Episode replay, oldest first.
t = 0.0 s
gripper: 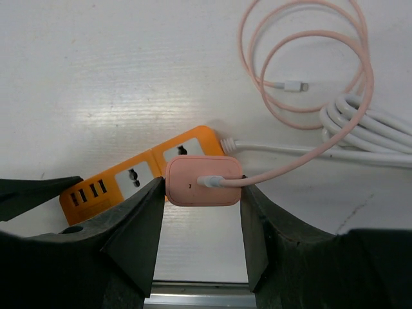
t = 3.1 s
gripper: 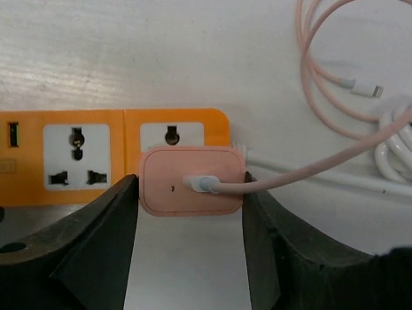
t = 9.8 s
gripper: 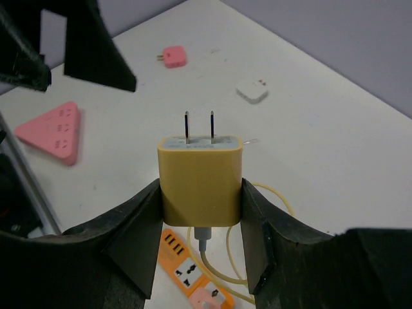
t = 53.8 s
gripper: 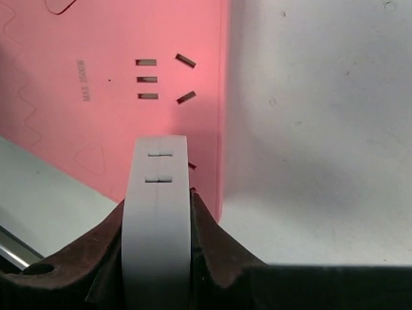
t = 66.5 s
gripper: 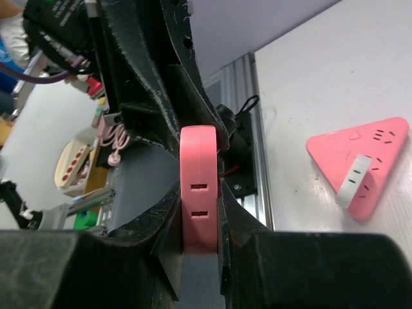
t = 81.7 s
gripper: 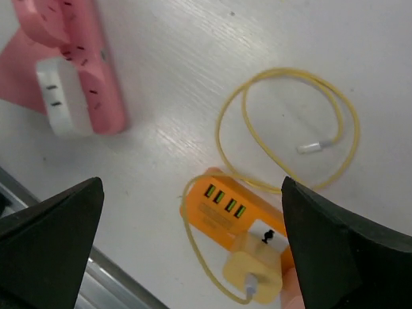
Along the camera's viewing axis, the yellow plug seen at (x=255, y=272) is 23.3 centimeters out.
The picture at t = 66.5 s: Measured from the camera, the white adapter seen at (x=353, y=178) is 29.6 centimeters away.
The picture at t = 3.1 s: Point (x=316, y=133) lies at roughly 22.6 centimeters from the camera.
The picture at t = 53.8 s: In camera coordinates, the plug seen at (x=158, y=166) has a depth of 11.2 centimeters.
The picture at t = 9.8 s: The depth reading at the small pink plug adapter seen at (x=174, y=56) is 66.4 centimeters.
